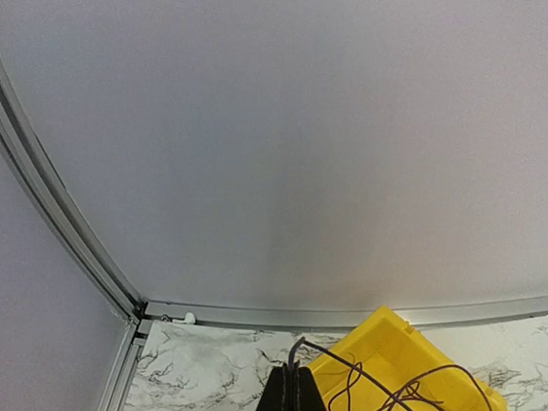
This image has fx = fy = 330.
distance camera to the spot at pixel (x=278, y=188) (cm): 26.7
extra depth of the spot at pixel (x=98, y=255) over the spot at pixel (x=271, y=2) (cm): 19.1
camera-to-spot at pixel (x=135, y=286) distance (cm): 42.1
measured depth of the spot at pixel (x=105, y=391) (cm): 35.8
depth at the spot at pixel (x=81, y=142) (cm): 26.7
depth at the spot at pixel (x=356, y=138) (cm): 22.5
